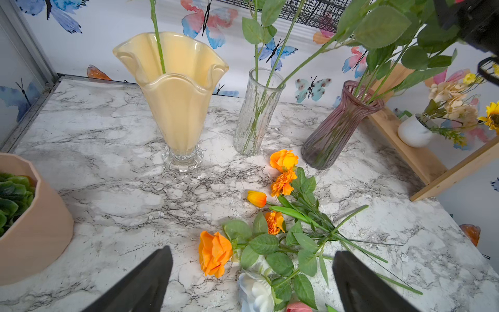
- If someone said the camera shows the yellow vase on the gripper's left, would you disagree or agree?
- Agree.
- If the gripper swept sideways toward the orange rose @ (x=215, y=247), which of its sides, left or right, would the gripper reach last, as seen from the camera?
- Left.
